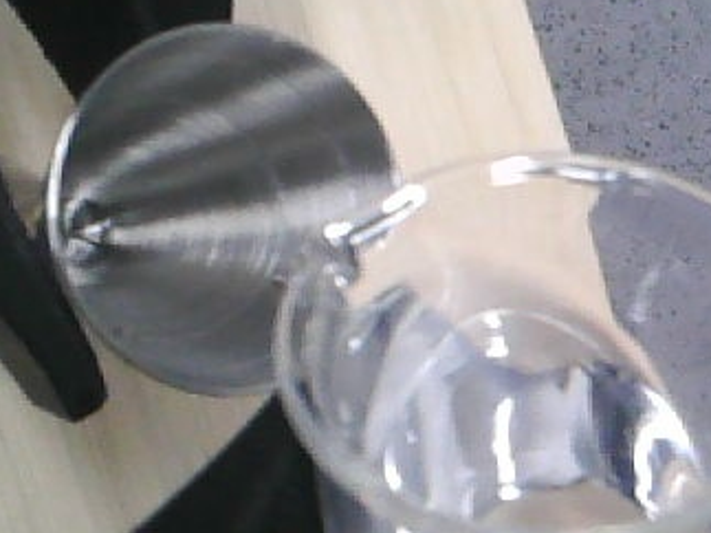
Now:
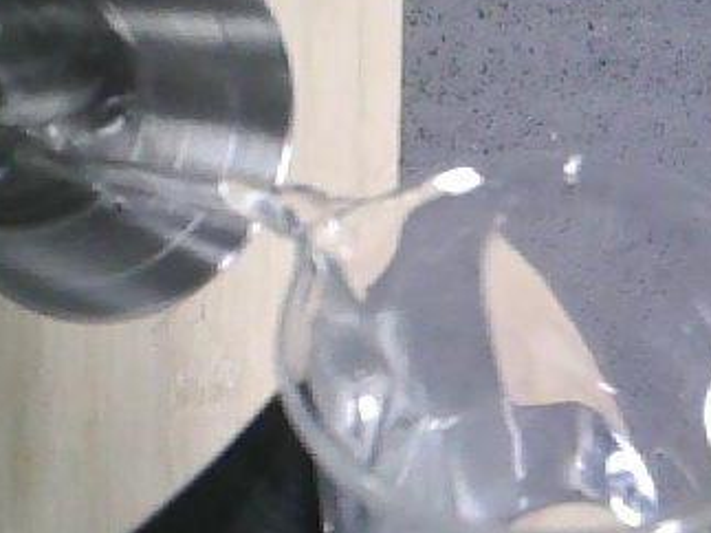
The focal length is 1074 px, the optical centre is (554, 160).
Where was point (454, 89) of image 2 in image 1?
[609, 76]
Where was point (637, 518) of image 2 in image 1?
out of view
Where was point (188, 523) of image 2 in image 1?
on the gripper
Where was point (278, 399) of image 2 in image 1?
on the gripper
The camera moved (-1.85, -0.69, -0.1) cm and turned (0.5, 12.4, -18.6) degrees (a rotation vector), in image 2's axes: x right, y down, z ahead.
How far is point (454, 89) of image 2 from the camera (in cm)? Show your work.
Match in image 1: (609, 76)
Lens distortion: small
With the camera's turn undone = (609, 76) rotated by (-0.5, -12.4, 18.6) degrees = (402, 69)
Disparity in x = 402 - 454 = -52 px
Pixels from centre = 402 - 554 = -152 px
Depth = (focal length * move right - pixels from centre * move ahead) / disparity = (1074 * (-1.85) - (-152) * (-0.1)) / (-52) = (-1986.9 - 15.2) / (-52) = -2002.1 / (-52) = 38.5 cm
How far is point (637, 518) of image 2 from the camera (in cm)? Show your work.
Match in image 1: out of view, so can't triangulate
Depth by eye ≈ 13.7 cm
